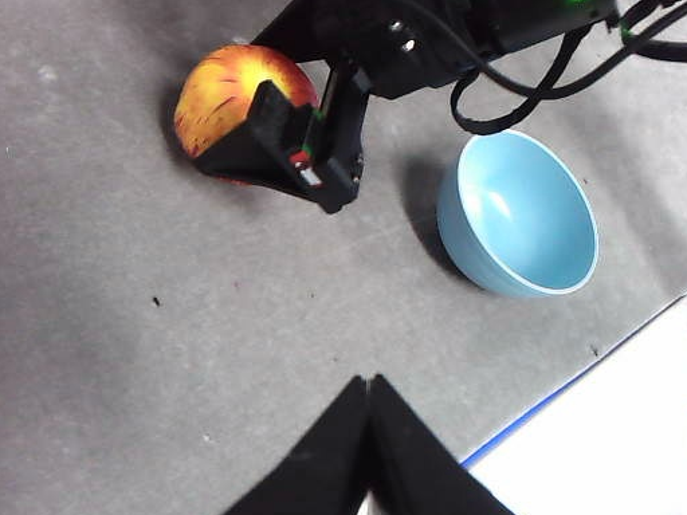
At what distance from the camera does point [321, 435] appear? 10.5 centimetres.
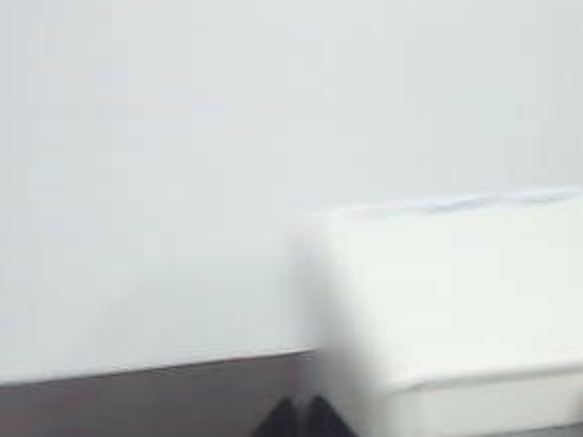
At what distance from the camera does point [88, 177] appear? 74.4 centimetres.
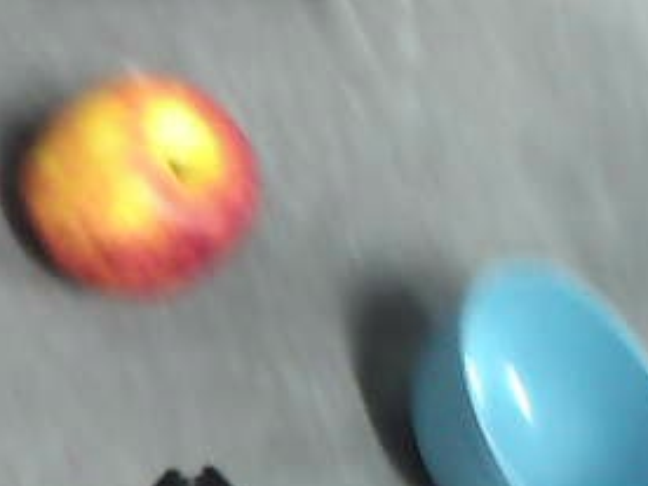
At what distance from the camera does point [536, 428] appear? 48.5 centimetres.
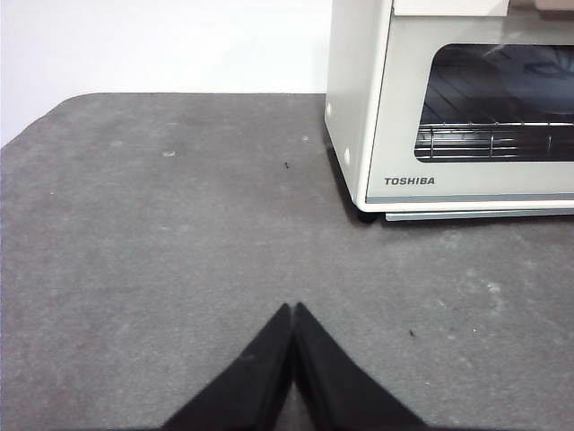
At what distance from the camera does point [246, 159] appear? 49.3 centimetres.
